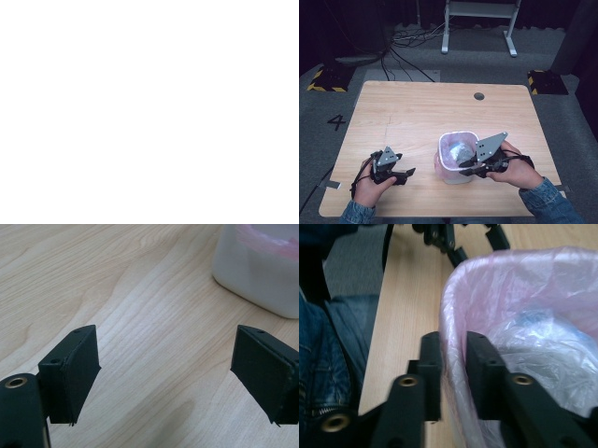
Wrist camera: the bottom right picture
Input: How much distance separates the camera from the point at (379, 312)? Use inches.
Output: 11.5 inches
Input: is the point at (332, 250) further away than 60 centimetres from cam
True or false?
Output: true
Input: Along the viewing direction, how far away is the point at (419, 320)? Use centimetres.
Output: 28.9 centimetres
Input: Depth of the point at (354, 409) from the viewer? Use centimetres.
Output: 28.4 centimetres
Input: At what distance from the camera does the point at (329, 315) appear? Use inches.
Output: 14.0 inches
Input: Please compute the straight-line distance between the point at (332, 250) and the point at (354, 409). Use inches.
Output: 52.9 inches
